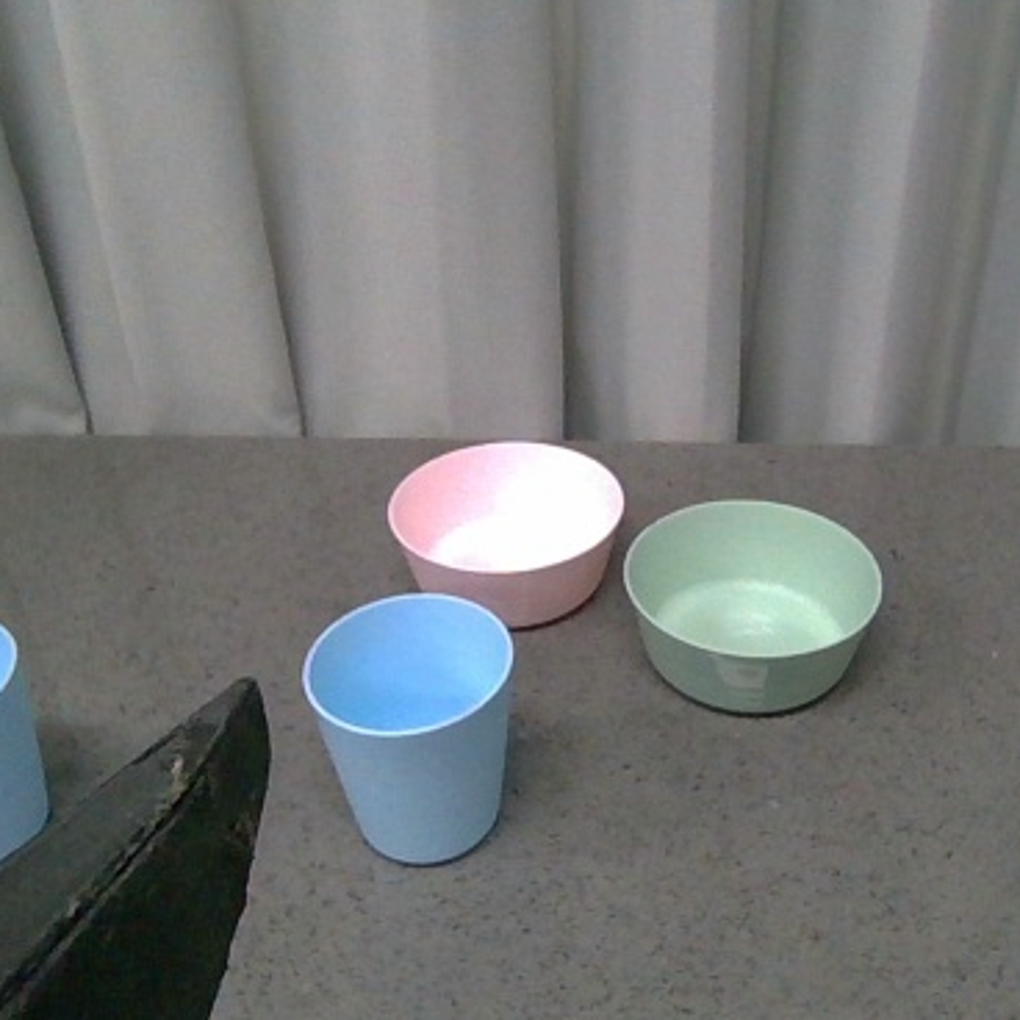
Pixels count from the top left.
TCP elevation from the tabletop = 27.9 cm.
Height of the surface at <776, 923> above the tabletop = 0.0 cm.
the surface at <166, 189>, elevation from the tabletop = 17.2 cm.
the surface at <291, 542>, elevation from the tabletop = 0.0 cm.
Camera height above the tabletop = 34.9 cm.
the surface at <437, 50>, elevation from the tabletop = 24.6 cm.
